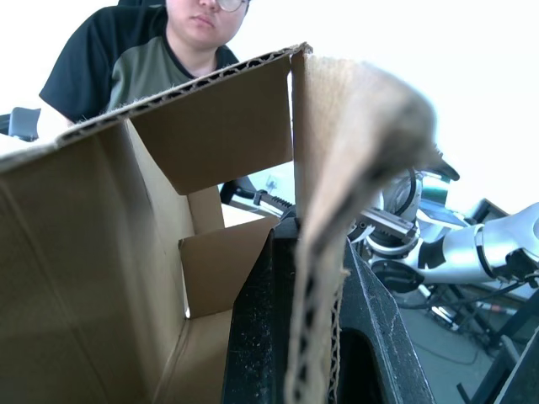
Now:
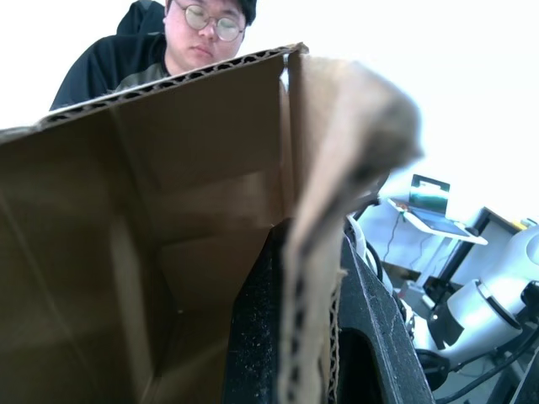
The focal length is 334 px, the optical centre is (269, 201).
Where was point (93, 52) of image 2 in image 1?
[93, 23]
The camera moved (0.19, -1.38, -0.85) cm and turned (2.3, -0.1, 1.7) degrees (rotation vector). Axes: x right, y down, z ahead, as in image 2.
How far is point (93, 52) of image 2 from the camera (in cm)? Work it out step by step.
Match in image 1: (93, 23)
Lens distortion: small
Without the rotation = (93, 23) rotated by (-2.3, 0.1, -1.7) degrees = (92, 45)
Disparity in y = 45 − 52 = -7 px, too small to triangulate
Estimated depth ≈ 81.3 cm
